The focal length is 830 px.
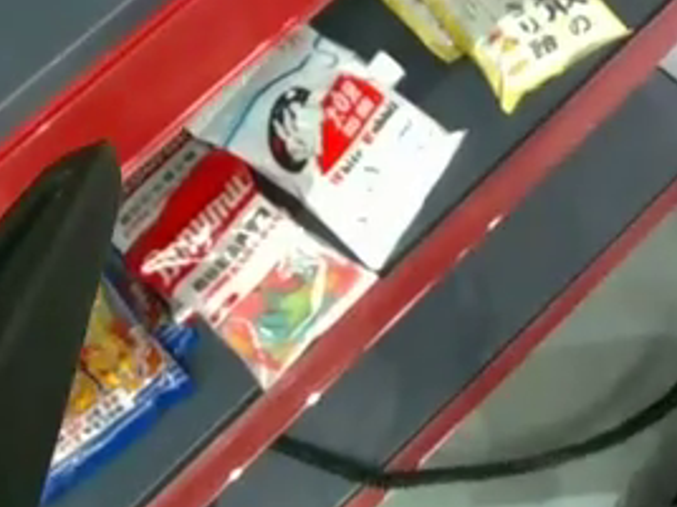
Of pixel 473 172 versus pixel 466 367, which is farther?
pixel 466 367

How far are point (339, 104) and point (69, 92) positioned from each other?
1.337 feet

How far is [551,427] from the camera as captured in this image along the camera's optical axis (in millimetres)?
1094

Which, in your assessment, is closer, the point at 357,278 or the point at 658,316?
the point at 357,278

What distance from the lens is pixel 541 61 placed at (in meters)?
0.683

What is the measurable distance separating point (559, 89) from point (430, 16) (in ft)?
0.430

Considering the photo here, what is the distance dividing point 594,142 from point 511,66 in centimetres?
42.4

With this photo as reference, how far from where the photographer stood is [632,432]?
3.486ft

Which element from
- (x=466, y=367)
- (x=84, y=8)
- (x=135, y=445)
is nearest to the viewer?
(x=84, y=8)

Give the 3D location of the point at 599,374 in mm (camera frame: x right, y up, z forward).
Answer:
(352, -164, 1100)

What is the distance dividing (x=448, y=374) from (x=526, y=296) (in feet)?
0.459

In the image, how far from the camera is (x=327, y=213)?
0.675m

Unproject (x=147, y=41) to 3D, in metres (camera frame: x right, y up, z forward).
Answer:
(-0.067, 0.075, 0.294)

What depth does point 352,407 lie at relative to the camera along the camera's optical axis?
1043 millimetres

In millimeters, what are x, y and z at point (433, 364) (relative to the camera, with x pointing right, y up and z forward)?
(121, -141, 1042)

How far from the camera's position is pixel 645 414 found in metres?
1.062

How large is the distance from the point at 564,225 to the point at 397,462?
1.197 ft

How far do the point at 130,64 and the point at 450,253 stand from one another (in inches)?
17.59

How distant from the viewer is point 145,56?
0.973 ft

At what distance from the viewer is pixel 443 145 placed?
686 mm

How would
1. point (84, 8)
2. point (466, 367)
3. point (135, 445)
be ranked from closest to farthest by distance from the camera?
point (84, 8), point (135, 445), point (466, 367)

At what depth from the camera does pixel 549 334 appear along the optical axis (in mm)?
1118
